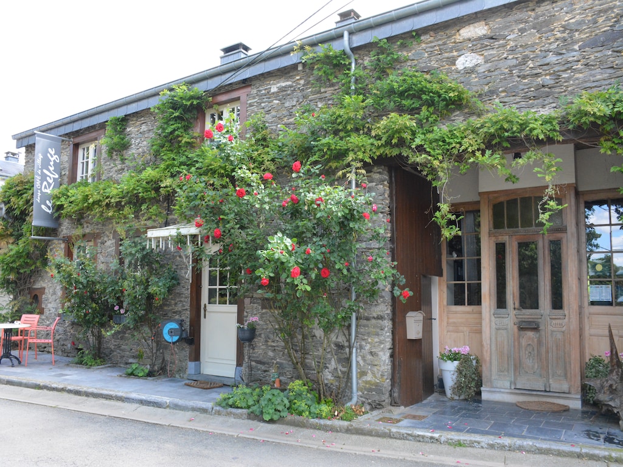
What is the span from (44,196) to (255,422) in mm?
8079

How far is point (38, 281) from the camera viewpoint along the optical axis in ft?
40.0

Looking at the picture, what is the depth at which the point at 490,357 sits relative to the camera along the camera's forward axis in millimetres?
7438

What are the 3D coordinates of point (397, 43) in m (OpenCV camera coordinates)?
(1.19, -2.62, 7.02)

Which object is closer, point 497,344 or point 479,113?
point 479,113

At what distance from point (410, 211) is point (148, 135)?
226 inches

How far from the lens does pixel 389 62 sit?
23.0 feet

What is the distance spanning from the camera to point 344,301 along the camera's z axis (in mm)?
6699

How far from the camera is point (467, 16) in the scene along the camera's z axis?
655 centimetres

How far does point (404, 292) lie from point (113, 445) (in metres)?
3.68

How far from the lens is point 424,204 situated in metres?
7.84

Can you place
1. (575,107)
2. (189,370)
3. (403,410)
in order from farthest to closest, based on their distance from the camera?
1. (189,370)
2. (403,410)
3. (575,107)

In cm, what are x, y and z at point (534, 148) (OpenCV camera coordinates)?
(265, -102, 605)

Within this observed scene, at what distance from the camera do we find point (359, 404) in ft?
21.5

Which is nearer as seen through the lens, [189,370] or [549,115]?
[549,115]

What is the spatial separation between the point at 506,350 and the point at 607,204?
8.29 ft

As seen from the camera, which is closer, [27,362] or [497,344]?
[497,344]

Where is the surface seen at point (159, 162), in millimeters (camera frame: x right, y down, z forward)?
(-2956, -1387, 9867)

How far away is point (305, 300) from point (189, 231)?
259 cm

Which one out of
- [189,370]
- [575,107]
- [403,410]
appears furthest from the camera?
[189,370]

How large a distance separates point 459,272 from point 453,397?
1965 mm

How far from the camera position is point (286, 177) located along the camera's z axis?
7.72 m

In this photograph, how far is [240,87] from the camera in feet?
28.9
